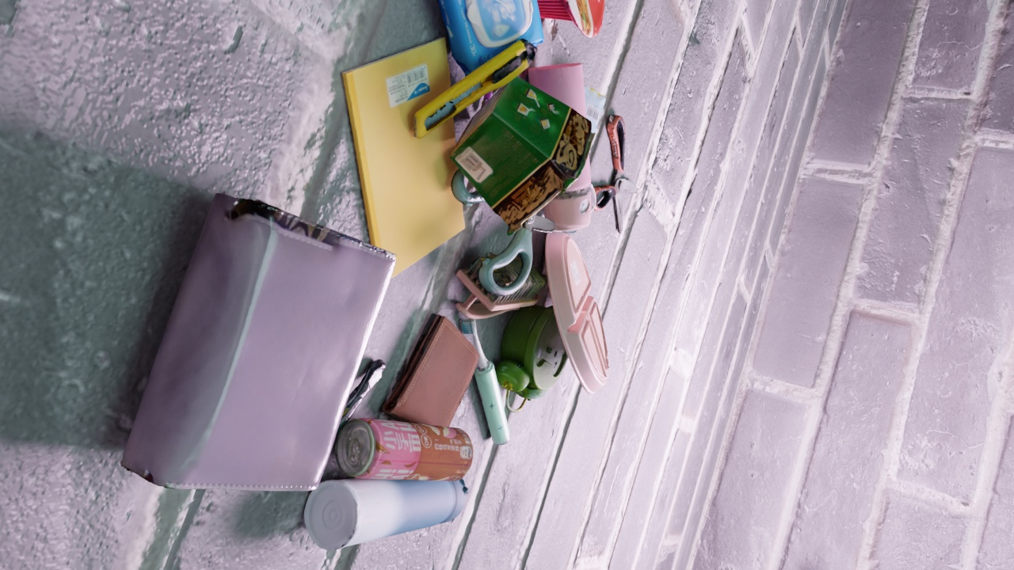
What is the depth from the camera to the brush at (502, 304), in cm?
87.8
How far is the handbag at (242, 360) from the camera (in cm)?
53.4
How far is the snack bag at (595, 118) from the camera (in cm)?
97.5
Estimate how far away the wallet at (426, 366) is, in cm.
81.1
